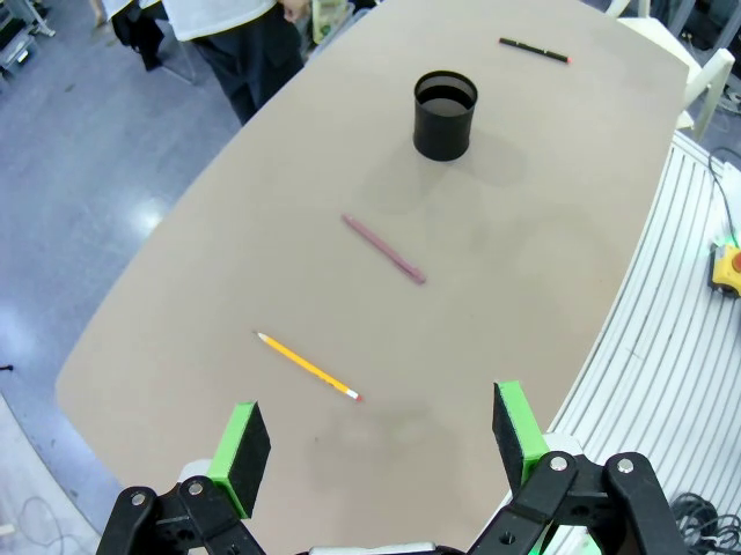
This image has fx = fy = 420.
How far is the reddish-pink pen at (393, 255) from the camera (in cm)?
56.5
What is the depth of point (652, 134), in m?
0.566
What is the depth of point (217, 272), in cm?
54.7
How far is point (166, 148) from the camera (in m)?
1.813
